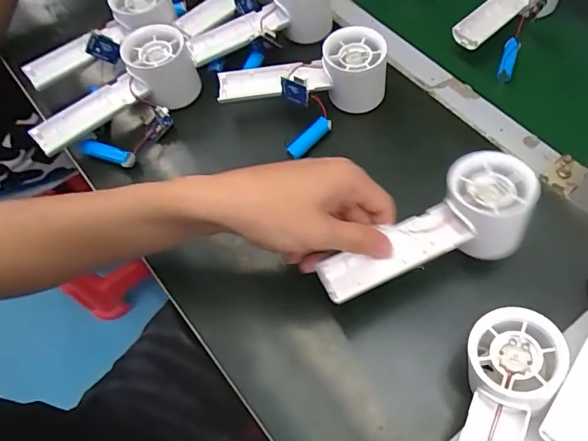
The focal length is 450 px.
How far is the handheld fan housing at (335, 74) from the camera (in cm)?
42.1
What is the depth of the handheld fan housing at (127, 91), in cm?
41.7
